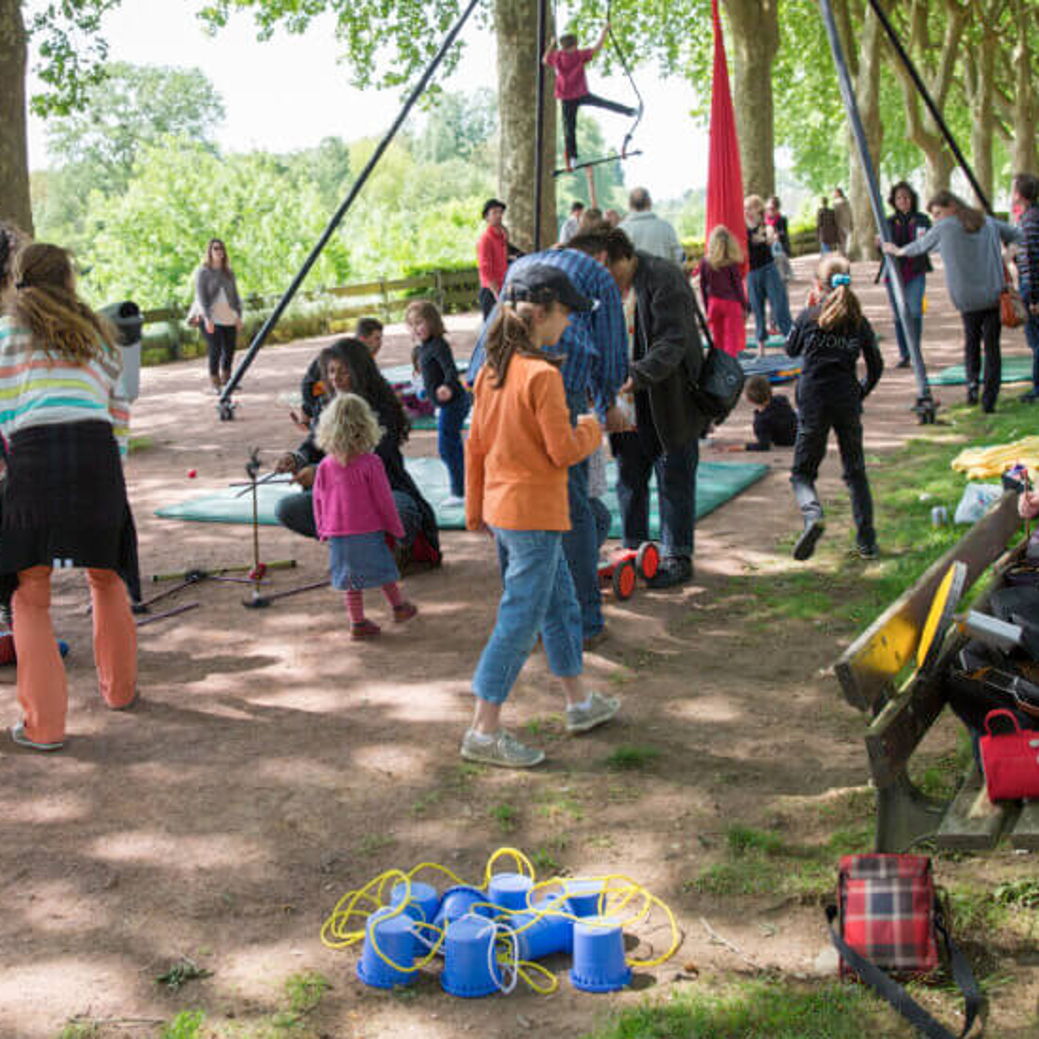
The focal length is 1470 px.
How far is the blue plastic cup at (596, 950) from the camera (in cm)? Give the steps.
Edges: (600, 915), (600, 993)
Actual span ~ 20.0 cm
Span in pixels = 993 - 915 = 78 px
Distance from the camera = focal length * actual span / span in pixels = 1470 * 20.0 / 78 = 376.9 cm
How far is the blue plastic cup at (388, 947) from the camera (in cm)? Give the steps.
Edges: (391, 906), (391, 988)
Actual span ~ 21.5 cm
Span in pixels = 988 - 906 = 82 px
Distance from the camera = focal length * actual span / span in pixels = 1470 * 21.5 / 82 = 385.4 cm
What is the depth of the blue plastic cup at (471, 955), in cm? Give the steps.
Edges: (471, 913), (471, 998)
Actual span ~ 21.9 cm
Span in pixels = 998 - 913 = 85 px
Distance from the camera = focal length * actual span / span in pixels = 1470 * 21.9 / 85 = 378.7 cm
